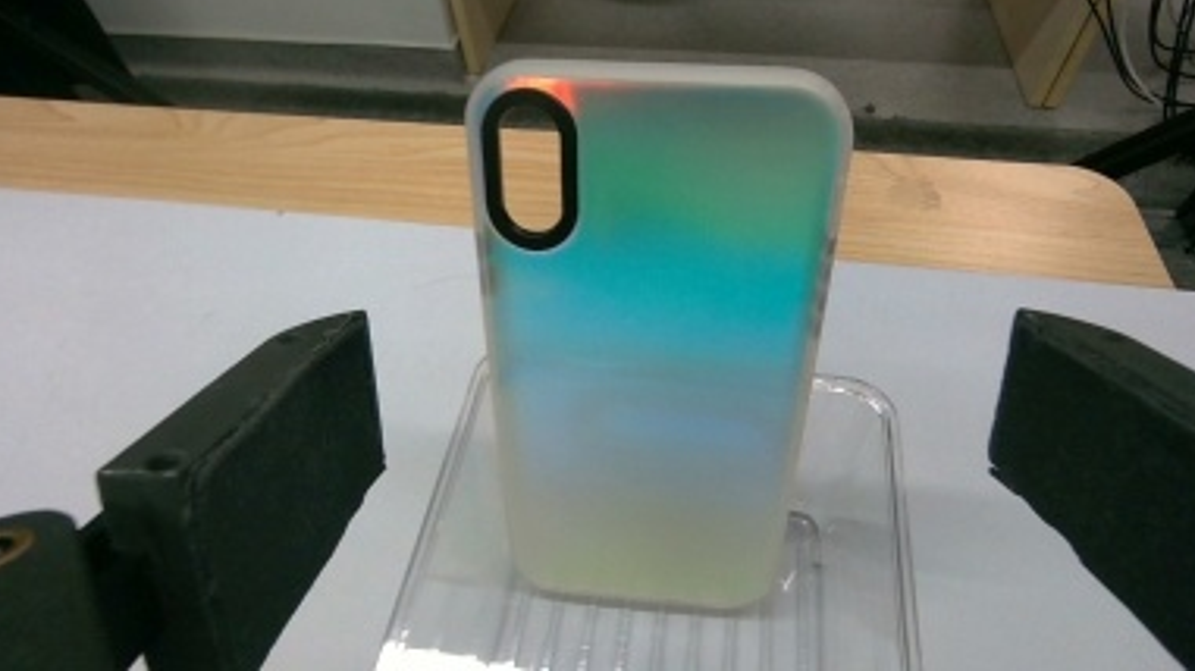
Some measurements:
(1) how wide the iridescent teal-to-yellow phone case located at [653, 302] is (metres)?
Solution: 0.07 metres or so.
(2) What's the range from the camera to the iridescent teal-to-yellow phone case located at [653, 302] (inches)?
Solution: 6 inches from the camera.
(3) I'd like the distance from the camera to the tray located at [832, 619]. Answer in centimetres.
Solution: About 19 centimetres from the camera.
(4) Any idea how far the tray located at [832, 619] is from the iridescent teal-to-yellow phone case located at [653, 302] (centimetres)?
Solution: ~11 centimetres
